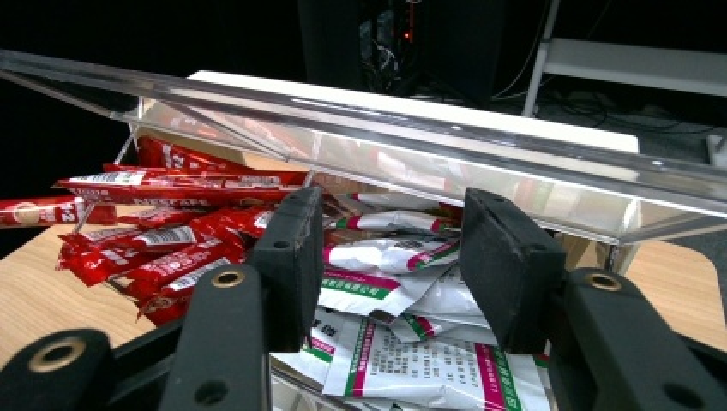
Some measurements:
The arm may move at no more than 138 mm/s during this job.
What is the Euclidean distance between pixel column 355, row 333 and the white sachets @ column 403, row 257? Give it in inches.
around 1.7 inches
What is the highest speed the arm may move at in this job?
The arm may move at up to 138 mm/s.
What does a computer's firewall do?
A firewall filters network traffic to block unwanted connections.
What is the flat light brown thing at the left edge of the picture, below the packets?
A wooden table top
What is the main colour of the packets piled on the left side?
Red
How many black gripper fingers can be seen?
Two
depth of pixel column 599, row 64 relative to the white sachets @ column 403, row 257, how much more
Give it in inches.
around 53.6 inches
